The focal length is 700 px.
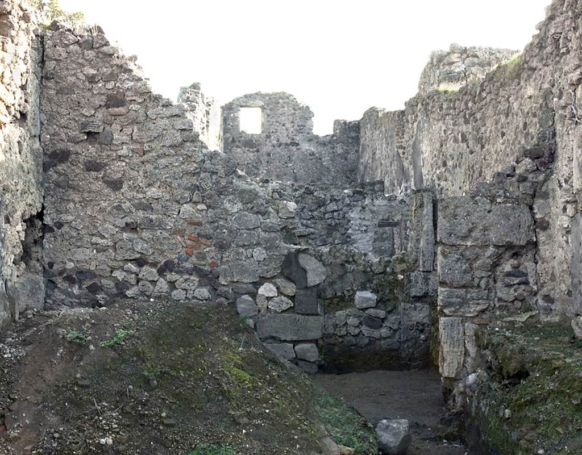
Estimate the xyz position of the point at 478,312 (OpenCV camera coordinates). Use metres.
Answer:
(1.64, 0.75, 6.15)

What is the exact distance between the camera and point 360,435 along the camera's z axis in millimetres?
5473

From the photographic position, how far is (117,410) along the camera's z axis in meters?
4.95

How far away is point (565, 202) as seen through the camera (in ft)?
18.5

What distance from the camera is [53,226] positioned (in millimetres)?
7070

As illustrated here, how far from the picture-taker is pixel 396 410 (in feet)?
21.5

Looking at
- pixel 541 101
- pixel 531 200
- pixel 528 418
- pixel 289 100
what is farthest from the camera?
pixel 289 100

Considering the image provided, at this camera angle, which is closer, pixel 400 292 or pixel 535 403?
pixel 535 403

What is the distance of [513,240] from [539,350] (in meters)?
1.50

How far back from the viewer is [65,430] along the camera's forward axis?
4.75m

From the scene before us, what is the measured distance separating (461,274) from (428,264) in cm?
205

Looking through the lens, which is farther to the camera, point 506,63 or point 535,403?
point 506,63

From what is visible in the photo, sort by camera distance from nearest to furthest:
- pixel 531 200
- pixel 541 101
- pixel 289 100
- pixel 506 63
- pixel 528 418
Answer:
pixel 528 418
pixel 531 200
pixel 541 101
pixel 506 63
pixel 289 100

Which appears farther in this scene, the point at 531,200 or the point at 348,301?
the point at 348,301

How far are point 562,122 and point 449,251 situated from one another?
4.75 ft

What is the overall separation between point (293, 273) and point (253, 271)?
16.2 inches

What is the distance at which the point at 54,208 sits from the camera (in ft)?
23.2

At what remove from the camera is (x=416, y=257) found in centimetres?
825

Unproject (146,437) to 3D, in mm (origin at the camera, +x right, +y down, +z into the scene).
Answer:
(-990, 1445, 4824)

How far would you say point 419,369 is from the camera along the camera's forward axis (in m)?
7.93

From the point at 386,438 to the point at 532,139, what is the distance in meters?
3.95

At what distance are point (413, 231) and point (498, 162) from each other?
179cm

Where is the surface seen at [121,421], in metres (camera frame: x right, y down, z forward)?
(-1.18, 1.35, 4.88)
